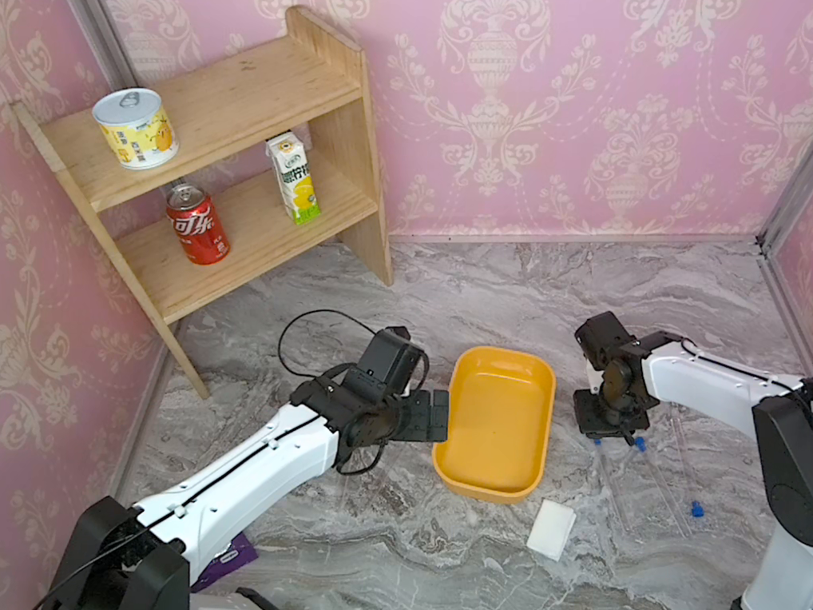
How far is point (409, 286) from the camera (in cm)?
115.8
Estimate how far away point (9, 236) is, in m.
0.74
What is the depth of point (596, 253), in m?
1.21
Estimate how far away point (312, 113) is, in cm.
79.6
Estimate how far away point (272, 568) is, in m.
0.83
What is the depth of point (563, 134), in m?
1.07
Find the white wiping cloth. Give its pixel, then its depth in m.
(553, 524), 0.863 m
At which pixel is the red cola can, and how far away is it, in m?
(192, 209), 0.821 m
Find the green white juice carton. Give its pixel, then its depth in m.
(287, 153), 0.867 m
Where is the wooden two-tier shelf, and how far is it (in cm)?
(192, 181), 115.6 cm
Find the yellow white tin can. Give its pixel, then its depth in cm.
(136, 123), 67.3 cm
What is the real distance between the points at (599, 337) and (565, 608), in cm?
36.7
